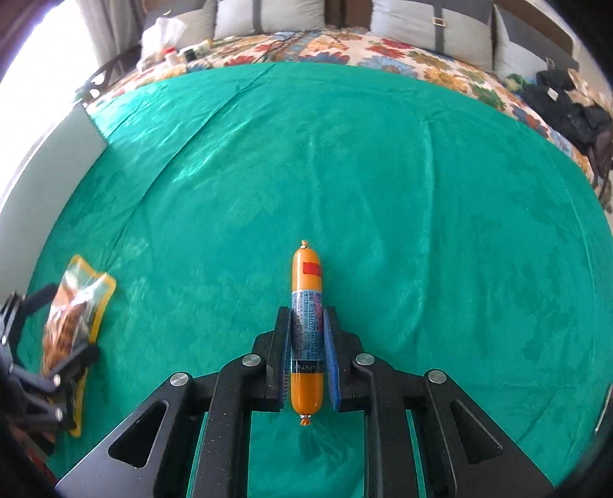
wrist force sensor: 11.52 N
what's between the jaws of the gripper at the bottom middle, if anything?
an orange sausage in a wrapper

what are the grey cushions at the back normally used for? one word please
comfort

depth from camera for the surface at (267, 239)
(in cm) Answer in a sentence.
It's roughly 15.0 centimetres from the lens.

distance from the green bedspread at (422, 192) to the surface at (267, 239) (cm)? Answer in a sentence.
That's roughly 12.0 centimetres.

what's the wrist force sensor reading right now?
the wrist force sensor reads 11.52 N.

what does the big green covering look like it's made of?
some kind of fabric

